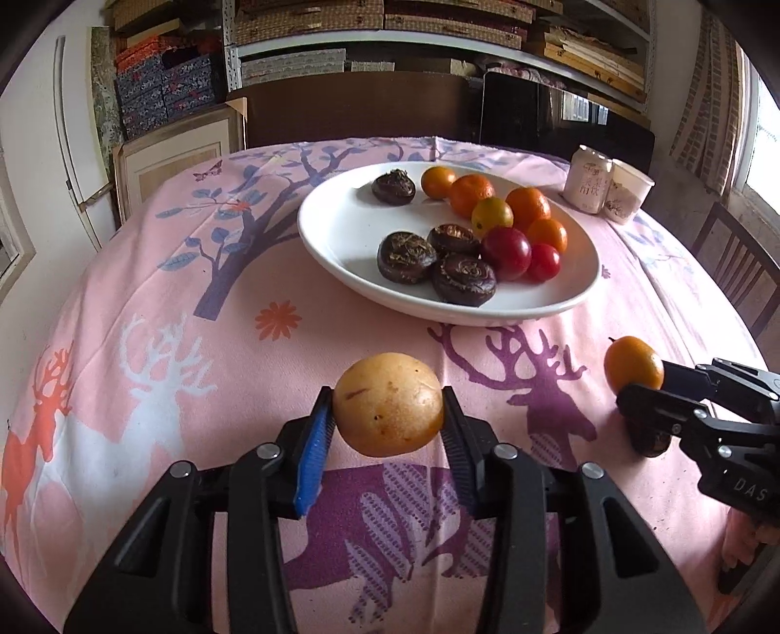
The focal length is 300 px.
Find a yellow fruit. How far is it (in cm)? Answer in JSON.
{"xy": [387, 405], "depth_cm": 9.9}
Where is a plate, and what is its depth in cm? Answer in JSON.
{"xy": [341, 234], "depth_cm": 24.1}
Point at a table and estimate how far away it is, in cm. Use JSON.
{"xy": [147, 291], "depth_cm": 20.0}
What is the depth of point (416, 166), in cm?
31.7
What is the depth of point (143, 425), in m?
0.128
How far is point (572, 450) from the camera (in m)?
0.131
